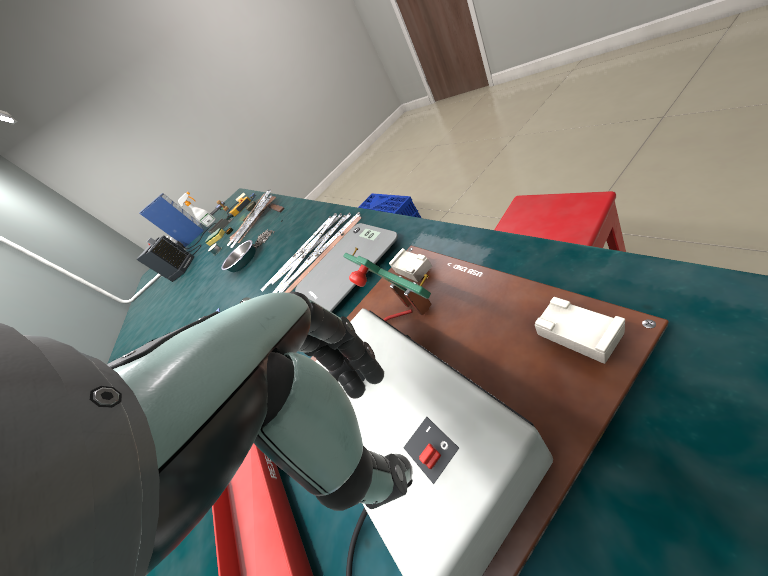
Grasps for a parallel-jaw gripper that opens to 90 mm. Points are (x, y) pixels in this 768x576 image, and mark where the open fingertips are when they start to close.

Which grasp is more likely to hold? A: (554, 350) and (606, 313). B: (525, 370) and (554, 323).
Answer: A

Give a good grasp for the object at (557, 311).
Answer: [[561, 355], [593, 308]]

